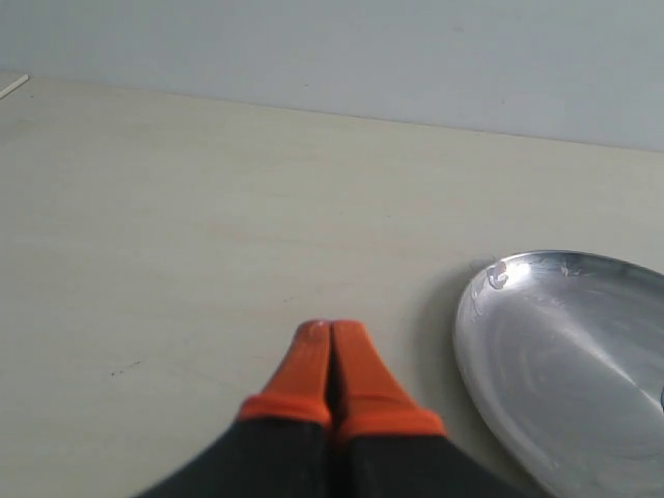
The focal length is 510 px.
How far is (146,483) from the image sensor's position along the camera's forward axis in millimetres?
254

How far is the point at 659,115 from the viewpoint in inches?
25.73

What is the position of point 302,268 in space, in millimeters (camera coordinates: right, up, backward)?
(-22, -33, -401)

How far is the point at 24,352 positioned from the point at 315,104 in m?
0.45

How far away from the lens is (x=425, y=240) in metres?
0.45

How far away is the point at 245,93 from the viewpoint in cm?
65.0

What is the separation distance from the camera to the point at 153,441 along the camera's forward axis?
272mm

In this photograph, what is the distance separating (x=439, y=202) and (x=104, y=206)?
1.013 feet

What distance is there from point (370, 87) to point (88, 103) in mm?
336

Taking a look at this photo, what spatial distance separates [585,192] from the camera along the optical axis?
0.56 metres

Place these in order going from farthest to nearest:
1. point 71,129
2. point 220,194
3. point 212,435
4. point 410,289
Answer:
point 71,129 > point 220,194 > point 410,289 > point 212,435

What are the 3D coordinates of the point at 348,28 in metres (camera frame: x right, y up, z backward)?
(0.021, 0.231, -0.600)

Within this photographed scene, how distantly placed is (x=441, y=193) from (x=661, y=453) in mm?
290

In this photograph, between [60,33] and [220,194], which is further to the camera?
[60,33]

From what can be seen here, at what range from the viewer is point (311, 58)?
622 millimetres

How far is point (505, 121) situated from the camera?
66.4 centimetres

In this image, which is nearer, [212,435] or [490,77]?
[212,435]

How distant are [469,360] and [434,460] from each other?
0.27 m

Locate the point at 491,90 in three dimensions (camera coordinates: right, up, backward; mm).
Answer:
(201, 168, -640)

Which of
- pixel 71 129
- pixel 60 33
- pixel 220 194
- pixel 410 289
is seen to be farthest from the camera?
pixel 60 33

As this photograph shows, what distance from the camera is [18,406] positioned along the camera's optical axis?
0.28m

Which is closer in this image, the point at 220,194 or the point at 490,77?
the point at 220,194

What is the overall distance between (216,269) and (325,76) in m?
0.34
